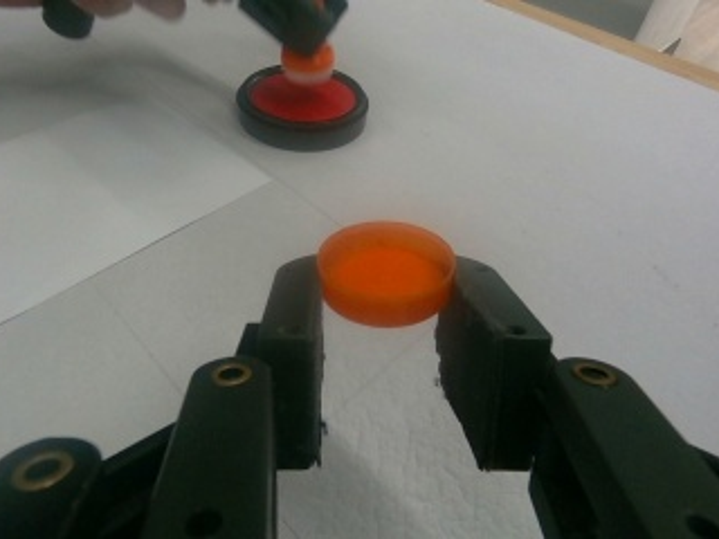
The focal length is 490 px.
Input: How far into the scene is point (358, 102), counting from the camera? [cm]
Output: 25.5
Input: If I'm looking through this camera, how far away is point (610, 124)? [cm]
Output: 29.3
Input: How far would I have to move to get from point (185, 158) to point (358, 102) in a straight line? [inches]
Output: 3.7
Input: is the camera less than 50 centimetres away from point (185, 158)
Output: yes
